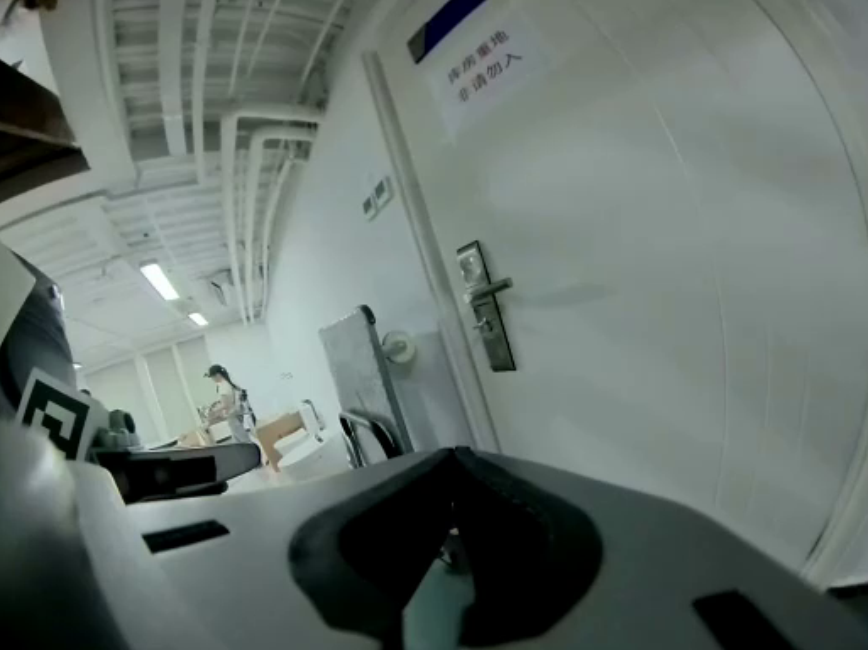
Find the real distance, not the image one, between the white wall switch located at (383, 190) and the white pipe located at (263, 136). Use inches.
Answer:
Around 36.9 in
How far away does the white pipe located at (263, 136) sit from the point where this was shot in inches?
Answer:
Around 38.8 in
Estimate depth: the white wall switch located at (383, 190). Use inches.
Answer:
Around 32.6 in
